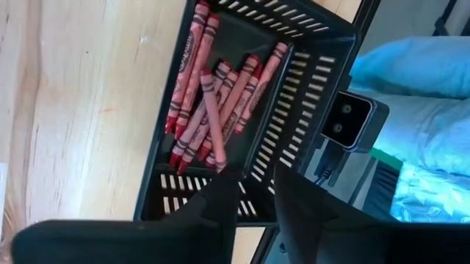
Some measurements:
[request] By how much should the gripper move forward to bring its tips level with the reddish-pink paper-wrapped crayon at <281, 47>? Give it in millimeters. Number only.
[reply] 102
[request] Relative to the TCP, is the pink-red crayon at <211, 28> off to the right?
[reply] no
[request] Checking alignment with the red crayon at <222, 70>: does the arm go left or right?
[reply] left
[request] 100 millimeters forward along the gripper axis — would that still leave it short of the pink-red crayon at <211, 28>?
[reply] no
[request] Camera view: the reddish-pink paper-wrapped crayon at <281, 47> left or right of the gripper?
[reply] right
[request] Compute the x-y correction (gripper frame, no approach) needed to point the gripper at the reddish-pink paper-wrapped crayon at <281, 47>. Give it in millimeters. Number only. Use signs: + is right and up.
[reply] 25, 56
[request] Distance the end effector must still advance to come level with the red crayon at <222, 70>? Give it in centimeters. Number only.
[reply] 8.2
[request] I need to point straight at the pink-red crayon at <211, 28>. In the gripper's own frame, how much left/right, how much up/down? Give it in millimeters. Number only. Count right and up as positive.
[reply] -27, 68
